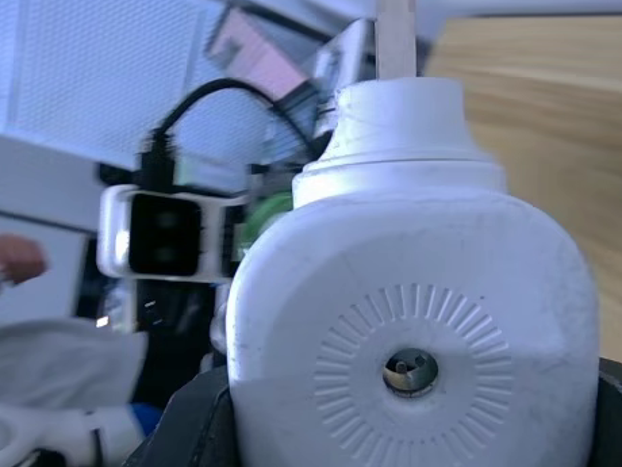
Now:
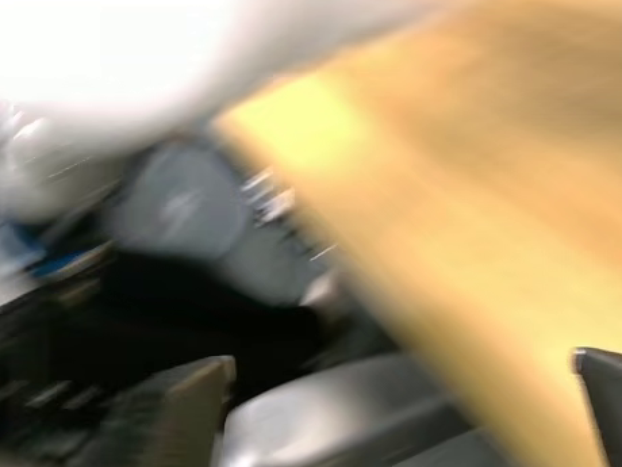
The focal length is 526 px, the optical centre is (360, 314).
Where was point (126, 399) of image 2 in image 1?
on the gripper
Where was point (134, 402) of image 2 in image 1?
on the gripper
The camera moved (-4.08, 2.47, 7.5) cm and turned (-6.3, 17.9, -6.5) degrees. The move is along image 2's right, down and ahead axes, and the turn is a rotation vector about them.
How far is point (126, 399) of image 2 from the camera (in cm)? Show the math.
Same point in image 1: it moves with the camera, so can't triangulate
Estimated depth: about 7.9 cm
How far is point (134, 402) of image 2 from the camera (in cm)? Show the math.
Same point in image 1: it moves with the camera, so can't triangulate
Estimated depth: about 7.7 cm
